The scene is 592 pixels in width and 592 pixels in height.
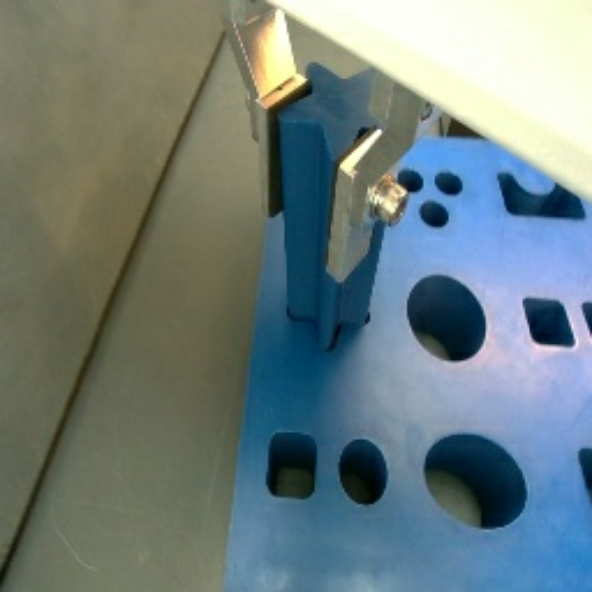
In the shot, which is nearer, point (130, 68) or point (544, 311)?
point (544, 311)

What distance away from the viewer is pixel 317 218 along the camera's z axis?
15.3cm

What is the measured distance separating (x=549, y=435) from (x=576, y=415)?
0.018m

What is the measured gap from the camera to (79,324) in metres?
0.247

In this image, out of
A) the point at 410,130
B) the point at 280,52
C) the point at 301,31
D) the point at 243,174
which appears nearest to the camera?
the point at 410,130

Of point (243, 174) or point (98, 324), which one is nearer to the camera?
point (98, 324)

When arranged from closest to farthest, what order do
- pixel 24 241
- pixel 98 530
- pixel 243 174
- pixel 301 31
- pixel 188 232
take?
1. pixel 98 530
2. pixel 24 241
3. pixel 188 232
4. pixel 243 174
5. pixel 301 31

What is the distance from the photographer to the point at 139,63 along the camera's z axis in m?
0.327

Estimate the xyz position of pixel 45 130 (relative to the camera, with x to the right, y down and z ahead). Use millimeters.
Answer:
(-173, -89, 254)

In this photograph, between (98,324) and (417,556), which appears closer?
(417,556)

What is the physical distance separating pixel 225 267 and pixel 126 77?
15.9cm

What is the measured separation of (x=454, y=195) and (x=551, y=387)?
0.117m

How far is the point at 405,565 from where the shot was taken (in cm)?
15.2

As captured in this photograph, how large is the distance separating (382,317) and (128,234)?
20.6cm

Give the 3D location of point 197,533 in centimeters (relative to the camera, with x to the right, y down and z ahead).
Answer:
(-5.2, 10.0, 20.5)

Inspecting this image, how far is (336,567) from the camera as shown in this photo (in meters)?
0.153

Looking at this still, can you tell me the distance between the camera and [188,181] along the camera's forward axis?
0.327 m

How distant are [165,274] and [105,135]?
98 millimetres

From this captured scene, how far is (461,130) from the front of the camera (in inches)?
12.51

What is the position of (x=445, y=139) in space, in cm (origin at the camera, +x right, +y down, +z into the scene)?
(11.6, -8.8, 26.7)

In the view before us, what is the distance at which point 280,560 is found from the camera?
0.508ft

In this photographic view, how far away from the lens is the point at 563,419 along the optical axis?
0.176 metres

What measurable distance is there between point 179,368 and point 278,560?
0.127 metres
